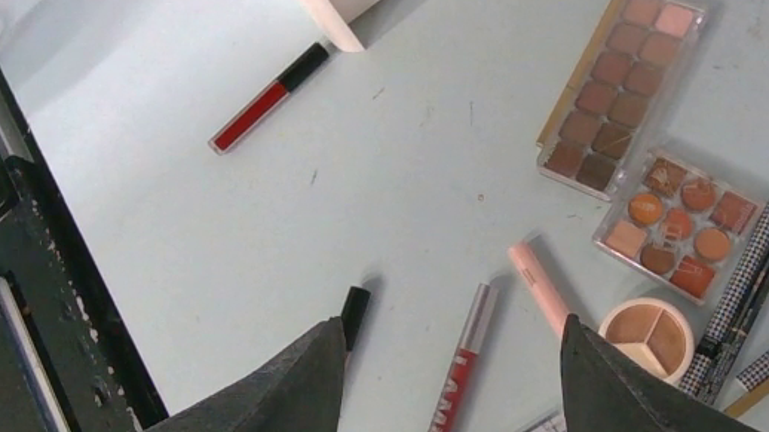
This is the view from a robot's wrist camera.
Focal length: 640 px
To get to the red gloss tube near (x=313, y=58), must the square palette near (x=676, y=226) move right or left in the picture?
left
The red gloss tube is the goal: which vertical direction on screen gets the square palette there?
up
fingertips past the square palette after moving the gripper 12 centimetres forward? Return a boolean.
False
